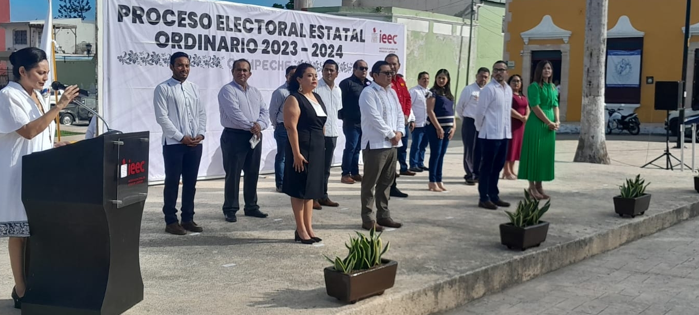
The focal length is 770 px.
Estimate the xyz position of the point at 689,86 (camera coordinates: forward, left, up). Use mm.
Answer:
(26518, -11650, 2421)

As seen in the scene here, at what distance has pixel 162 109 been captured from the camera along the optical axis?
24.5 ft

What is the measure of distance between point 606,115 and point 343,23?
16342mm

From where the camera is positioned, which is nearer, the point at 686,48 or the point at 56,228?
the point at 56,228

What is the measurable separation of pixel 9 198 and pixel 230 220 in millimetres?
3593

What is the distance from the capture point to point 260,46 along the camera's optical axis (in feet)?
39.7

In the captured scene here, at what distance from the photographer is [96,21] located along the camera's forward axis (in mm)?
9804

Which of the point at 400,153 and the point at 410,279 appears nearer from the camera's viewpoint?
the point at 410,279

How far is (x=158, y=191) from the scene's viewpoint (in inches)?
406

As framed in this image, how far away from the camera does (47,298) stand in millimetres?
4625

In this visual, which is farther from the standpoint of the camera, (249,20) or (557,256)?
(249,20)

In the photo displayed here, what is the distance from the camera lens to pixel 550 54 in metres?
29.1

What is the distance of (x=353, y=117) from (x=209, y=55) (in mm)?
2553

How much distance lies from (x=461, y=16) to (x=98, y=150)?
1583 inches

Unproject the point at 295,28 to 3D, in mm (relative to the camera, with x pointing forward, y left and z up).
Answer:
(12703, 886, 2120)

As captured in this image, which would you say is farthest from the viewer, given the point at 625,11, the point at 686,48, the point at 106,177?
the point at 625,11

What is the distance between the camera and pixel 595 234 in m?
8.07

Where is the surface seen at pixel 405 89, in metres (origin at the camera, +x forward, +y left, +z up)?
(10.50, -0.77, 0.93)

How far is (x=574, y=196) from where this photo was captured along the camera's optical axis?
35.2 ft

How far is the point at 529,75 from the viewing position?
2915 centimetres

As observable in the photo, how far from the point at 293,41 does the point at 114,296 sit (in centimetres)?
848

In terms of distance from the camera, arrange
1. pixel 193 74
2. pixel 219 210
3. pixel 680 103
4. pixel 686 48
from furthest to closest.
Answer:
1. pixel 686 48
2. pixel 680 103
3. pixel 193 74
4. pixel 219 210

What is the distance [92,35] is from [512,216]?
52329 millimetres
